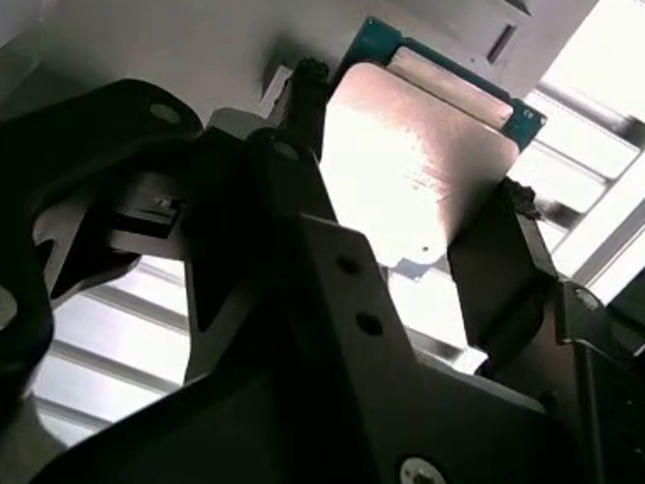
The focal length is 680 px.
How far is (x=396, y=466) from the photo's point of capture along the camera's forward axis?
0.064 meters

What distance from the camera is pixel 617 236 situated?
250 millimetres

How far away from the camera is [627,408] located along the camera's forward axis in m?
0.089

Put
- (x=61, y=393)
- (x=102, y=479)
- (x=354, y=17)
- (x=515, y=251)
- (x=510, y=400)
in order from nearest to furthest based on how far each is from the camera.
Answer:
(x=102, y=479) < (x=510, y=400) < (x=515, y=251) < (x=354, y=17) < (x=61, y=393)

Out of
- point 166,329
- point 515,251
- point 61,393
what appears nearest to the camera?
point 515,251

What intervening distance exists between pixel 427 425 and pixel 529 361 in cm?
4.6

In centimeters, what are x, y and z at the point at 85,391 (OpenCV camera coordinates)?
(-10.7, 6.8, 31.4)

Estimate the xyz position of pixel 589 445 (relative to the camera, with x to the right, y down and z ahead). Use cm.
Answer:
(3.2, 2.4, 8.0)

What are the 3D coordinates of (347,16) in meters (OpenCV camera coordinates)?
(0.008, -0.067, 0.197)

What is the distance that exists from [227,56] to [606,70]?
4.80 inches

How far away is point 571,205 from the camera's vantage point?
0.244 metres

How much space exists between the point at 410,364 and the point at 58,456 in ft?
0.121

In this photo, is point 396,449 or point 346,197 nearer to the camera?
point 396,449

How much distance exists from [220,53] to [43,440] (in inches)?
6.27

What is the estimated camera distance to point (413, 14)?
18.9 cm

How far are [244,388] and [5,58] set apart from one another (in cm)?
18.0

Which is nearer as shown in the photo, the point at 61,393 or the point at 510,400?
the point at 510,400

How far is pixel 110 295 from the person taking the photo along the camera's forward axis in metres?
0.279

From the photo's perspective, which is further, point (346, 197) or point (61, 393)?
point (61, 393)

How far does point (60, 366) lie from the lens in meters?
0.304

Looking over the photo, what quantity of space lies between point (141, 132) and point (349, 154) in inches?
2.08

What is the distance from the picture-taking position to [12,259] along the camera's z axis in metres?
0.071

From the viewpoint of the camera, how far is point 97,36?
8.09 inches
